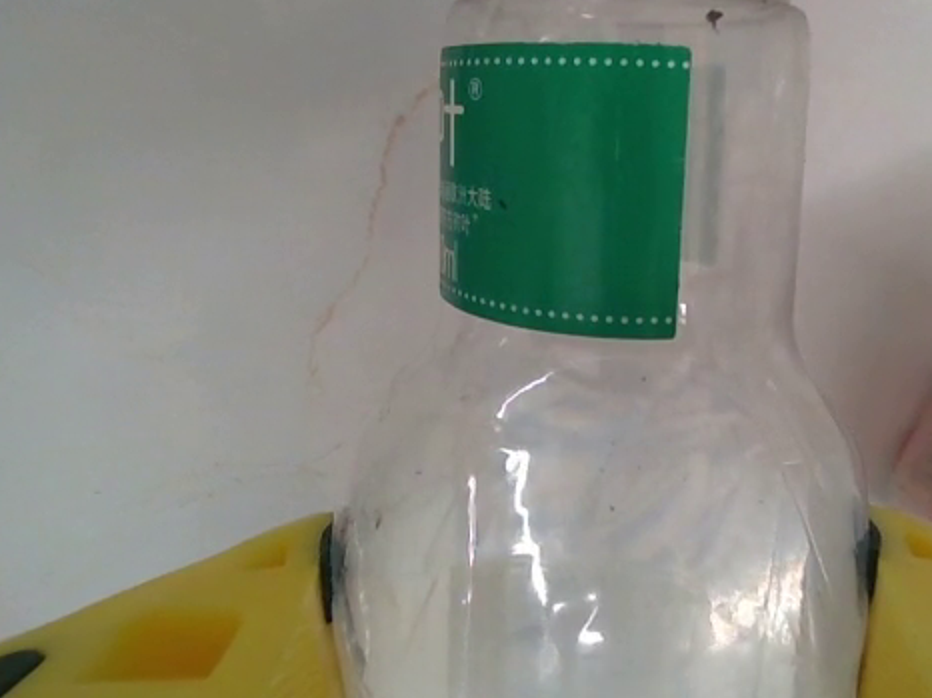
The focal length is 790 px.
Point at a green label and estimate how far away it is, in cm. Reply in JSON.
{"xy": [563, 135], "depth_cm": 7.2}
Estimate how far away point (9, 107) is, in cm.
18.3
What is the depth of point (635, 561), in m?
0.07
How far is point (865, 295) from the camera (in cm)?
17.4
